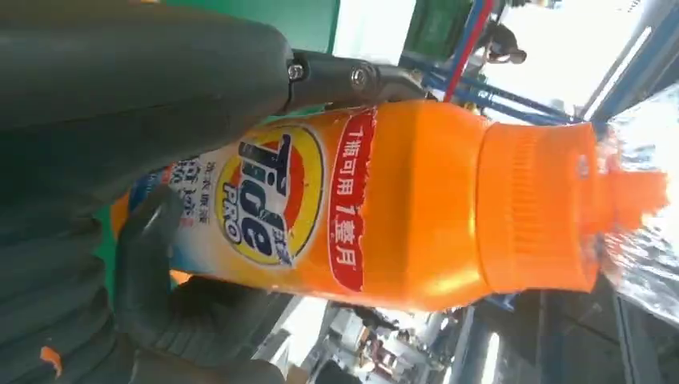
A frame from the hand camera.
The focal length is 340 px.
[request] Range to the surface at 375,56?
[reply] Roughly 1.074 metres from the viewpoint.
